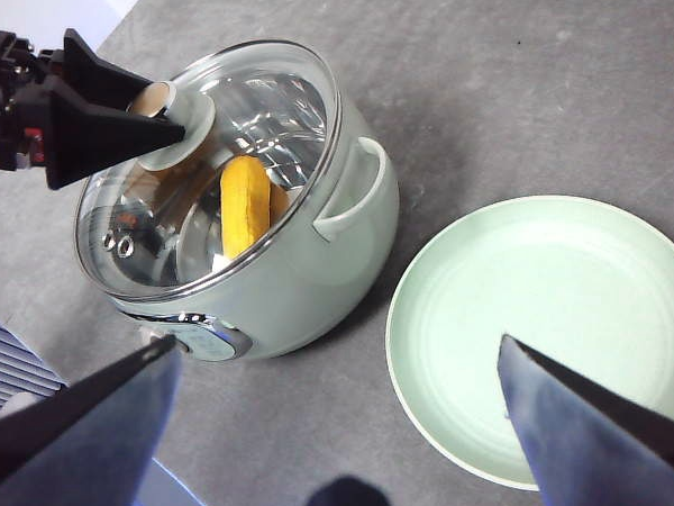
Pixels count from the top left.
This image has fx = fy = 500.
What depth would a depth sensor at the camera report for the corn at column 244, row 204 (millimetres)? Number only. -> 420
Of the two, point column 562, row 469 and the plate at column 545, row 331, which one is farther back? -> plate at column 545, row 331
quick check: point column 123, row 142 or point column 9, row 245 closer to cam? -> point column 123, row 142
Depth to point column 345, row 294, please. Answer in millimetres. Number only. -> 381
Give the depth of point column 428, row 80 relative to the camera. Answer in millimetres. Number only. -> 523
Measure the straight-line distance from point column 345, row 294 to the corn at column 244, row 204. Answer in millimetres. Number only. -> 117
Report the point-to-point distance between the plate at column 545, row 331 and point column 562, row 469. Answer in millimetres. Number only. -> 262
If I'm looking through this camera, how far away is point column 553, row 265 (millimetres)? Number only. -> 364
